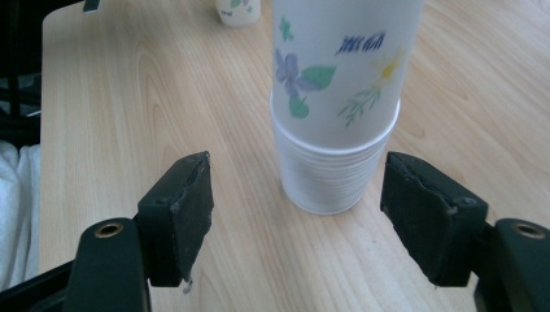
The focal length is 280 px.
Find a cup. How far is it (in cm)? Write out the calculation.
Pixel: (243, 14)
Edge pixels: (218, 13), (260, 13)
Size in the image = 260 - 218 = 42 px
Physical size ≈ 5.1 cm
Depth = focal length · physical size / size in the image = 280 · 5.1 / 42 = 34.0 cm
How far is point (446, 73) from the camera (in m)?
0.290
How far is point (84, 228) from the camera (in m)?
0.242
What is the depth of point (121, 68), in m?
0.339
